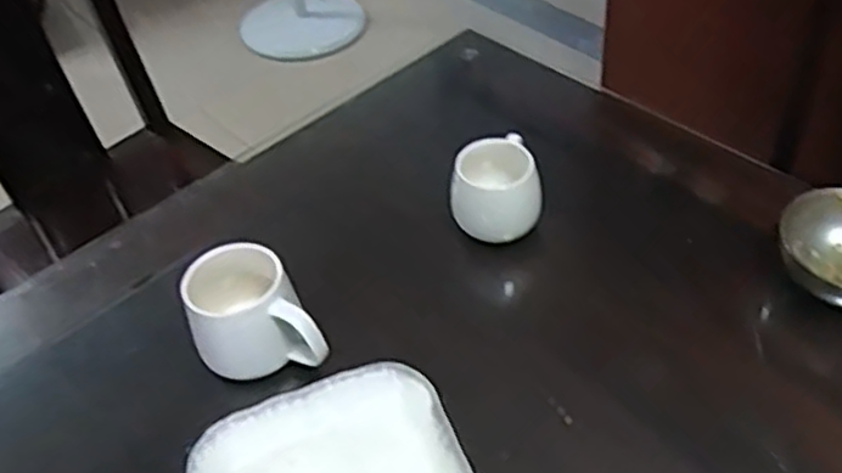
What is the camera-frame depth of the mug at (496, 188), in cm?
79.3
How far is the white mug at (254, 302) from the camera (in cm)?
67.6
